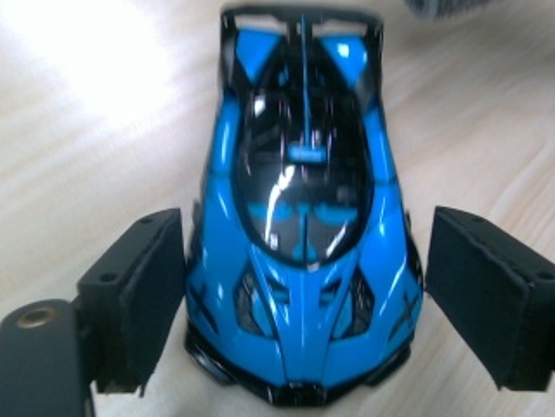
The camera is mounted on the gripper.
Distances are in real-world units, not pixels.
The point at x=372, y=278 lies at a distance from the point at x=510, y=91 of about 15 cm.
Of the point at x=457, y=376 and the point at x=163, y=247, the one nearer the lens is the point at x=163, y=247.
Measured from the camera, the point at x=285, y=148 is 12 cm away.
The point at x=510, y=91 lies at roughly 19 cm from the camera.
